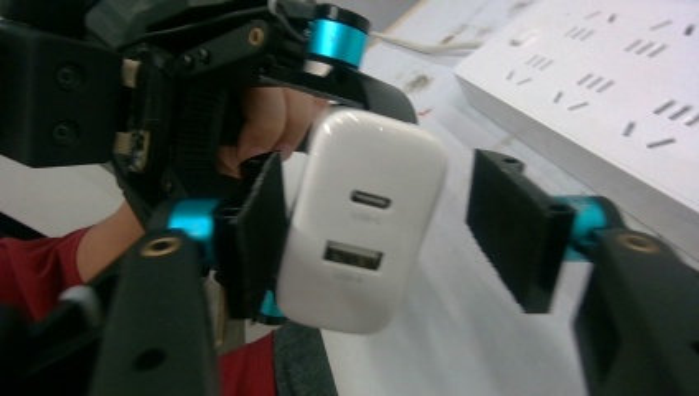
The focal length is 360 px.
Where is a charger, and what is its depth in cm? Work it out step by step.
Position in the image: (363, 223)
Edges: (334, 330), (387, 117)
Span in pixels = √((387 − 334)² + (330 − 117)²) = 219 px
Physical span ≈ 4.6 cm
Depth = focal length × physical span ÷ span in pixels = 360 × 4.6 ÷ 219 = 7.6 cm
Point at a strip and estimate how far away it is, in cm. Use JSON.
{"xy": [609, 91], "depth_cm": 16.1}
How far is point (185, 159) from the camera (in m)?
0.14
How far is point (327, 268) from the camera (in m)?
0.07
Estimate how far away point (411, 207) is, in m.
0.07
